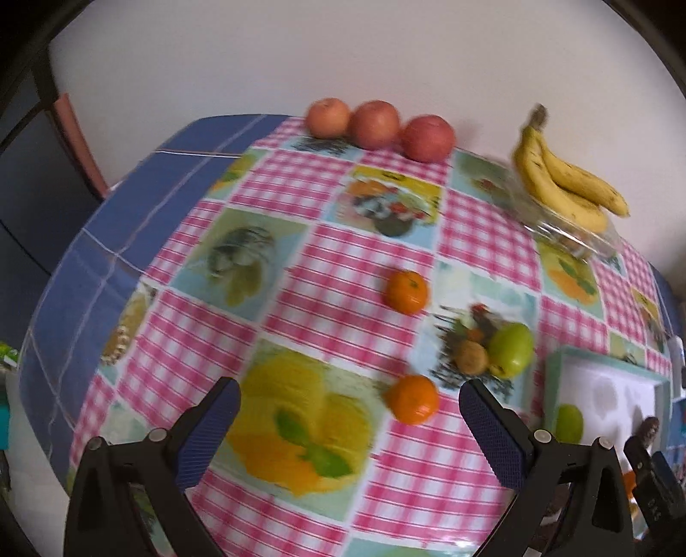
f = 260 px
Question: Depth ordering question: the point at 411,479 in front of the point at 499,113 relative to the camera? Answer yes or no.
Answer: Yes.

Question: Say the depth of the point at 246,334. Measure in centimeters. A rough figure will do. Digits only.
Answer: 20

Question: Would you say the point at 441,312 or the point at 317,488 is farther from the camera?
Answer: point at 441,312

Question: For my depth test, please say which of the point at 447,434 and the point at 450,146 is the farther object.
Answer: point at 450,146

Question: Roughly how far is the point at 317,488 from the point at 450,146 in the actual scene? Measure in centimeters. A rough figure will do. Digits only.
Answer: 40

